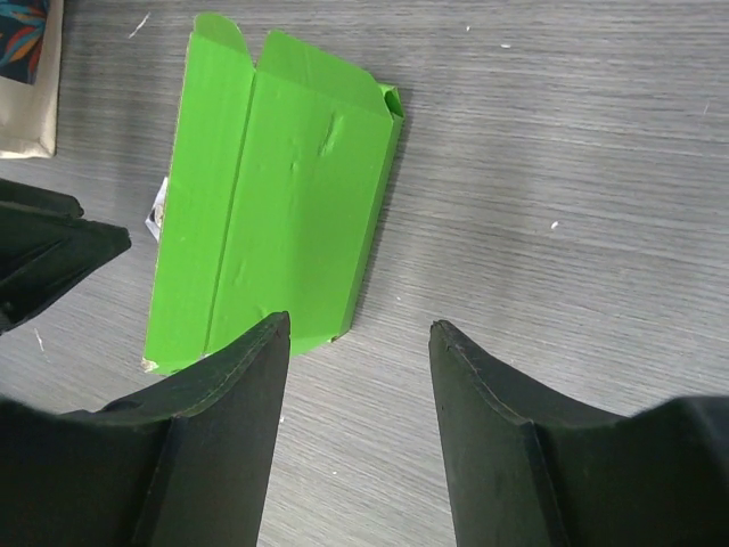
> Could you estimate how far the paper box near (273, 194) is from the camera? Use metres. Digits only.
0.186
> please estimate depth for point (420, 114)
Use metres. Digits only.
0.238
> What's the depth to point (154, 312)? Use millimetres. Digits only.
170
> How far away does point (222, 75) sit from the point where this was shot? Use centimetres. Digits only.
15.3
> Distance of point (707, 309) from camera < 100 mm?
nope
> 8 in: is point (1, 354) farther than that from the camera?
yep
